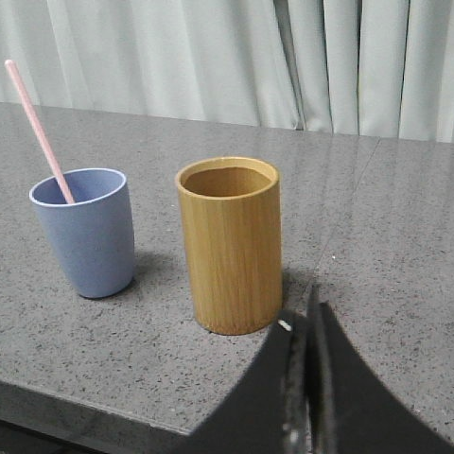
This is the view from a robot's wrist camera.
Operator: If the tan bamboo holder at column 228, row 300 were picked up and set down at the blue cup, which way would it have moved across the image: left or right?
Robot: Left
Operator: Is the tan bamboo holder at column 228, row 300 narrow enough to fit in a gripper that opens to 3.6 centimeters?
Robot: No
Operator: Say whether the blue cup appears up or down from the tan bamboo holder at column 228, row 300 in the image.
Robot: Up
